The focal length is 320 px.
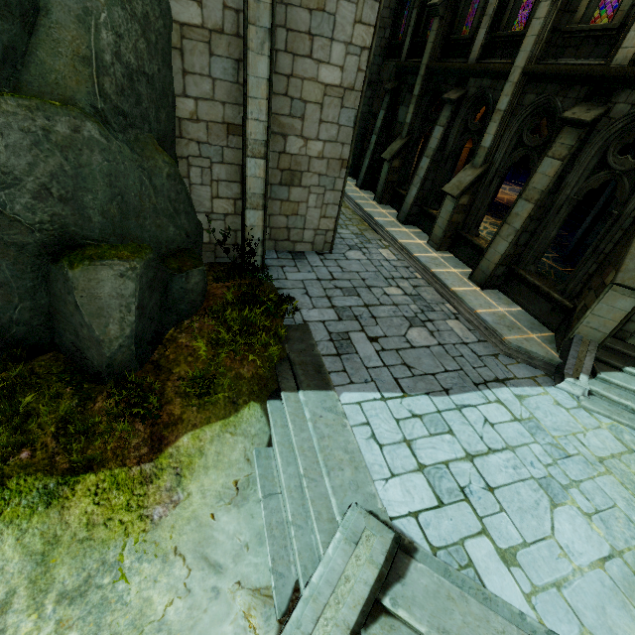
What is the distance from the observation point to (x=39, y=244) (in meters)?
4.41

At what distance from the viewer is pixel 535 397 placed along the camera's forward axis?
6.73m

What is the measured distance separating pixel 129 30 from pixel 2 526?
682 cm

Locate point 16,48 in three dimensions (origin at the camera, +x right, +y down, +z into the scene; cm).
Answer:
(-382, -342, 403)

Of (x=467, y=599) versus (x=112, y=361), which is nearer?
(x=467, y=599)

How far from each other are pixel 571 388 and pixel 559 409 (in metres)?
0.84

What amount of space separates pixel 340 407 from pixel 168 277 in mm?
3915

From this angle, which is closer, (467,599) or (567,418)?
(467,599)

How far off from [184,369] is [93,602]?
3159 millimetres

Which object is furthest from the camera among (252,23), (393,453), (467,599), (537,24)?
(537,24)

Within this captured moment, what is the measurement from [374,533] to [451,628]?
1189 millimetres

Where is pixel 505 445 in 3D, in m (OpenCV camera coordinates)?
(3.32, 2.27, 5.61)

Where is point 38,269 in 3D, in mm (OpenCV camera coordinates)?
(-4075, -702, 4633)

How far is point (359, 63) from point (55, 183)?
7356mm

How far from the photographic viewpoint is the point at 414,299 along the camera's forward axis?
924cm

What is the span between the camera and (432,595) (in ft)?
12.1

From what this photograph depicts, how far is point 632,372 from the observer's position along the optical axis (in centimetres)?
719

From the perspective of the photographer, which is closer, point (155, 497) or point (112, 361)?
point (155, 497)

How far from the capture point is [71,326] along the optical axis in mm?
5062

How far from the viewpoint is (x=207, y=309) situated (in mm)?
6527

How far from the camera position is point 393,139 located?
15.3 m

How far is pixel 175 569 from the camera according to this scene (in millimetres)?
4090

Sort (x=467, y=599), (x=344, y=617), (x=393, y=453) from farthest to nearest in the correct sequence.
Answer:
(x=393, y=453)
(x=467, y=599)
(x=344, y=617)
